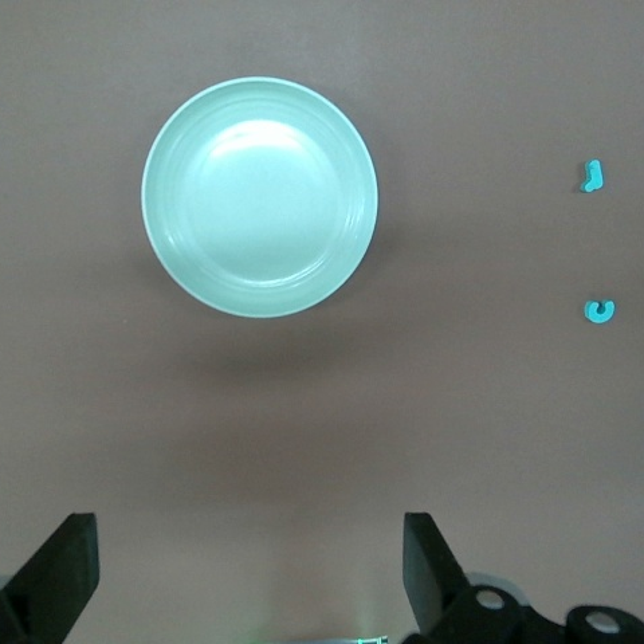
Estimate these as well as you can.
Query: if the hand moves 20 centimeters straight ahead, does it still fall short of the green plate at pixel [260, 196]
Result: yes
Query: How far is the green plate at pixel [260, 196] displaced vertically from the end effector's aim, in the end effector frame?
Result: up 15 centimeters
